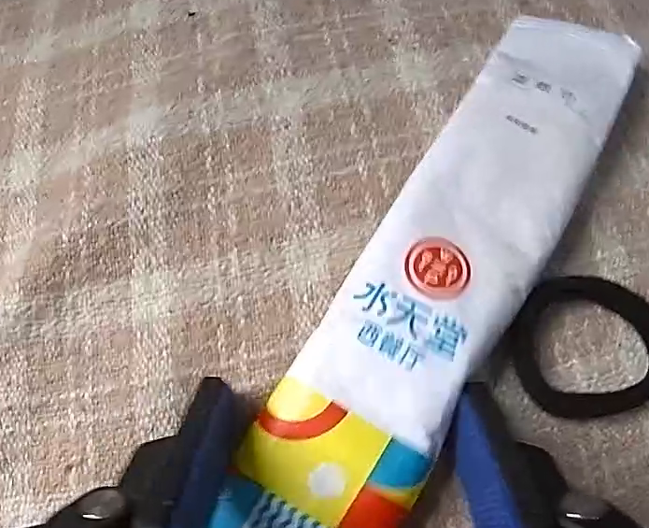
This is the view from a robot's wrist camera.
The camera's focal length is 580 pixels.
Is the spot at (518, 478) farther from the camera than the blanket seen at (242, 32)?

no

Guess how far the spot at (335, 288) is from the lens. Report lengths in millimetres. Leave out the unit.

135

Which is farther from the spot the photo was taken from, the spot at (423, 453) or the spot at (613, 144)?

spot at (613, 144)

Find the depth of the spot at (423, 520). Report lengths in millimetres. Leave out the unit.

115

